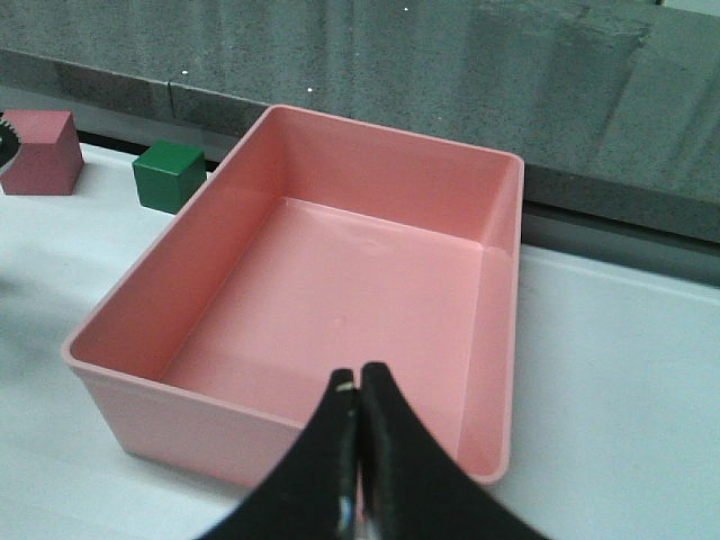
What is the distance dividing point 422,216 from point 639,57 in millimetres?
439

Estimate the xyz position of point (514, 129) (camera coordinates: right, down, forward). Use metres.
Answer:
(0.159, -0.128, 0.559)

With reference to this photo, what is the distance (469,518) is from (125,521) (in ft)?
1.094

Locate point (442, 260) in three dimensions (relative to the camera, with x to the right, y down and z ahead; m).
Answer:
(0.084, 0.003, 0.535)

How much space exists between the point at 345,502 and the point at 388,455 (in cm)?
1.3

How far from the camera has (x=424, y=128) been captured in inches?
21.29

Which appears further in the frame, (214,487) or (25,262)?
(25,262)

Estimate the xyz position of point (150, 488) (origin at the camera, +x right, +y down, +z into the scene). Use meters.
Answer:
(-0.129, 0.144, 0.348)

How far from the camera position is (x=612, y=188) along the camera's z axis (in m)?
0.506

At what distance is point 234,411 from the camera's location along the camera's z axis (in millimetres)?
280

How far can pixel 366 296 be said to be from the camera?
48.7 cm

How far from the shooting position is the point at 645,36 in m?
0.826

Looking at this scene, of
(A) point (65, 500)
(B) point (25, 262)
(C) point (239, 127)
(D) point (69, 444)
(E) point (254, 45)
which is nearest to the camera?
(A) point (65, 500)

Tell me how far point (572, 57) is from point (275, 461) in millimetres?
650

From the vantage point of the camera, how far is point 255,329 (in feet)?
1.458

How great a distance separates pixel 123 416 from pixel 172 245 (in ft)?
0.383

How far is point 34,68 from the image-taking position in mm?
573

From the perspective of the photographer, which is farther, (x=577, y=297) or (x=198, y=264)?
(x=577, y=297)

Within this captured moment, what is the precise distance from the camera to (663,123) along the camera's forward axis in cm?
60.9

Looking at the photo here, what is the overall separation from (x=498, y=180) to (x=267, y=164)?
217 millimetres

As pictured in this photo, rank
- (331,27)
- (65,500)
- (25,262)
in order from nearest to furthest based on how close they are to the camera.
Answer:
1. (65,500)
2. (25,262)
3. (331,27)

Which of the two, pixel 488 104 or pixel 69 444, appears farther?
pixel 488 104

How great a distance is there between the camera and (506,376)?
32.0 cm
